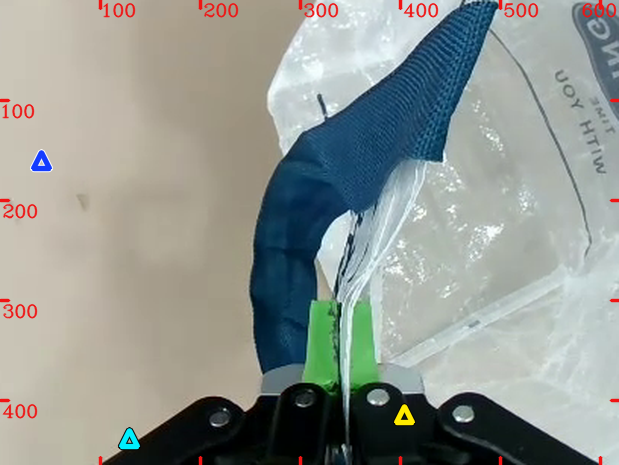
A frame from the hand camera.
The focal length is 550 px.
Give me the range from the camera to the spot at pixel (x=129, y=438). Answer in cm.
39.0
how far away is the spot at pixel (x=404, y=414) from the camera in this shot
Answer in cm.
10.3
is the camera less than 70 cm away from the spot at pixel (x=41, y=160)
yes
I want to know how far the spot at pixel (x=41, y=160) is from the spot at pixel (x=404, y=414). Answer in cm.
36.1
